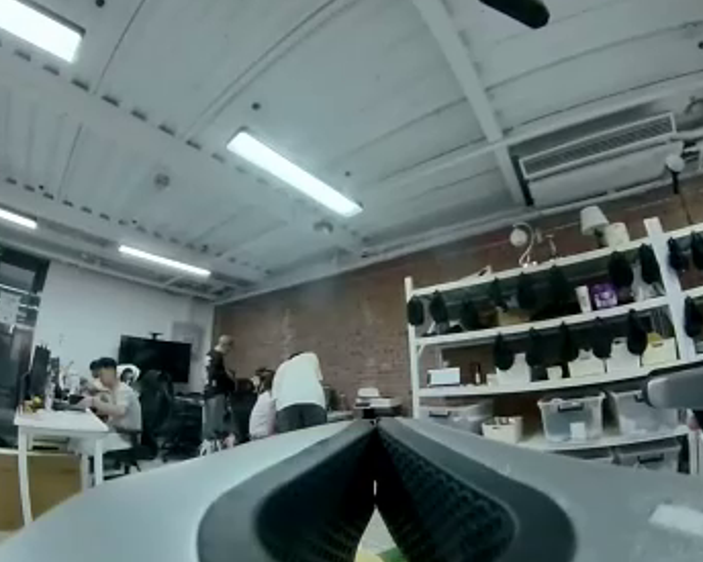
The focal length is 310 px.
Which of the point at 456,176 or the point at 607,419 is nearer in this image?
the point at 607,419

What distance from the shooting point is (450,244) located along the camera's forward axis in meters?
3.332

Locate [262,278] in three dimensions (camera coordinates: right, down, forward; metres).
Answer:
(-1.488, -0.027, 5.122)

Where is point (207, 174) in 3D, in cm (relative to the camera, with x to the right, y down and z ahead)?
(-123.3, -88.8, 244.0)

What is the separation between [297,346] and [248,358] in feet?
3.898

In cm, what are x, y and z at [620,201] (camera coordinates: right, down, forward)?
(253.0, -73.4, 226.8)

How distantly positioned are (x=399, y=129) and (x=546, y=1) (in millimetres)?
1327

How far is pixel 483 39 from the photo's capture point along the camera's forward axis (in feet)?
4.680

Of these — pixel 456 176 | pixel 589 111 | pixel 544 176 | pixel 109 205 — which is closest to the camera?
pixel 589 111

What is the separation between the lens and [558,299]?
6.430ft

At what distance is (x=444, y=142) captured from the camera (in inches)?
90.88

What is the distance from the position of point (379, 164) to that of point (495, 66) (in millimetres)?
1272

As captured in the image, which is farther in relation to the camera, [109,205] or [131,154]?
[109,205]

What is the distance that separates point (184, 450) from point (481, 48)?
561.2cm

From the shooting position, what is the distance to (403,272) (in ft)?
11.920

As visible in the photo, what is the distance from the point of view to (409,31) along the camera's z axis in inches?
56.46

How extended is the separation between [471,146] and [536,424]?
245.3 centimetres

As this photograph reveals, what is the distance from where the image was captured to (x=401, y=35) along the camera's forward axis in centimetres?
146.3

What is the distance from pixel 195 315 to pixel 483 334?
203.25 inches

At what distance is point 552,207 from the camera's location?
2580 mm

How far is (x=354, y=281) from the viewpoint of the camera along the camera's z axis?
404.7 centimetres

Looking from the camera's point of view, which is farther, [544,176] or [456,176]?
[456,176]

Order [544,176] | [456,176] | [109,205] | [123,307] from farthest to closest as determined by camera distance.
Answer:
[123,307] → [109,205] → [456,176] → [544,176]
